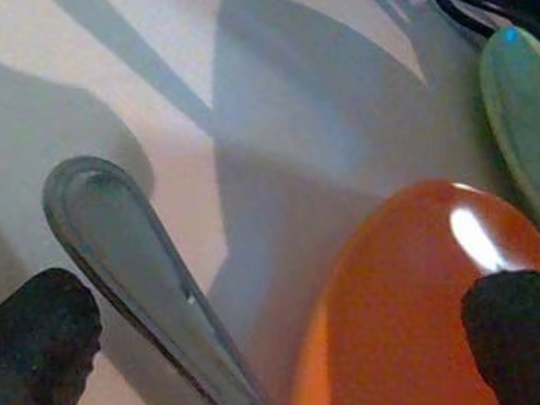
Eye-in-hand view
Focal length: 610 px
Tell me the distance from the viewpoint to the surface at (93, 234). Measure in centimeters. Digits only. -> 11.5
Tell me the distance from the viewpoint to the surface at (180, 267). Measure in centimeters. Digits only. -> 12.4
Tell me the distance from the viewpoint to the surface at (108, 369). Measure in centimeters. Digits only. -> 10.3
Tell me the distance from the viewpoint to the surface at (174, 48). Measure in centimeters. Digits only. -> 17.3
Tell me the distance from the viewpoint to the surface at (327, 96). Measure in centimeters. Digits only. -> 21.3
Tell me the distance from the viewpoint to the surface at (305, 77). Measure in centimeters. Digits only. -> 21.0
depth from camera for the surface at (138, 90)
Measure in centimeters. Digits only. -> 15.3
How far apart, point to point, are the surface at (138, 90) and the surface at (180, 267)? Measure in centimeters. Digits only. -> 5.2
